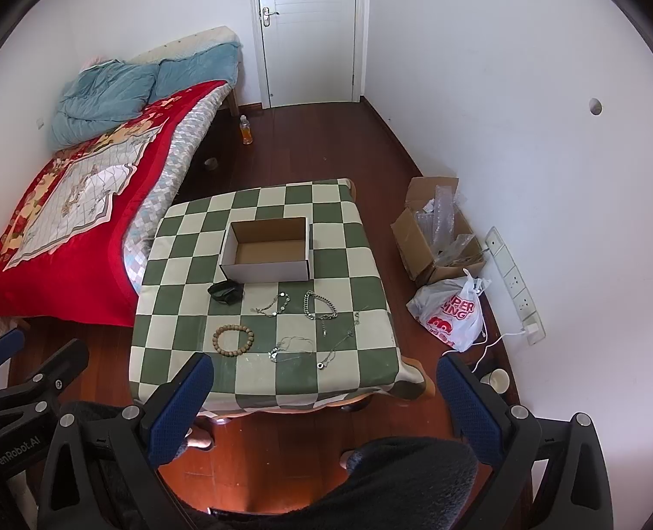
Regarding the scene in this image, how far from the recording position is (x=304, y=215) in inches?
26.32

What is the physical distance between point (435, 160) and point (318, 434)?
1.320m

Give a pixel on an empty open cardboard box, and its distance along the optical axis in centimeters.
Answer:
(266,249), 60.0 centimeters

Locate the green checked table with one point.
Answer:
(360,373)

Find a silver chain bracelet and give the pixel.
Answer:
[319,305]

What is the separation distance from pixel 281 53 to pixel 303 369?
2412mm

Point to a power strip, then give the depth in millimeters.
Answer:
[514,283], 743 millimeters

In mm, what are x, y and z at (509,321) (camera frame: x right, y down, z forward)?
(659, 193, 775)

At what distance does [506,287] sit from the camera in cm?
79.0

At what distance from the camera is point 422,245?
3.081 feet

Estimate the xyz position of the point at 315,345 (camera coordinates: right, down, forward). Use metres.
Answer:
(-0.021, 0.147, 0.472)

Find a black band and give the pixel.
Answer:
(226, 292)

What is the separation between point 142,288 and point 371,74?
2.312 meters

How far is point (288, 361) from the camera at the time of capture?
454mm

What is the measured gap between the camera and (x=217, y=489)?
1.925ft

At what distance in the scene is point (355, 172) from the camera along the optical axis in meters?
1.511

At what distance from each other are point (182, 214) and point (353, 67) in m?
2.171

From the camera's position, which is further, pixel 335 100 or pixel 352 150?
pixel 335 100

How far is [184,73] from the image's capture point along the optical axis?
1462mm

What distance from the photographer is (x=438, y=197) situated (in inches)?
40.08

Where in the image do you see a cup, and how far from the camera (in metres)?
[498, 378], 0.703 metres

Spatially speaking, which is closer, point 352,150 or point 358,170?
point 358,170

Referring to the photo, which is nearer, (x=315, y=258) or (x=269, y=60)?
(x=315, y=258)
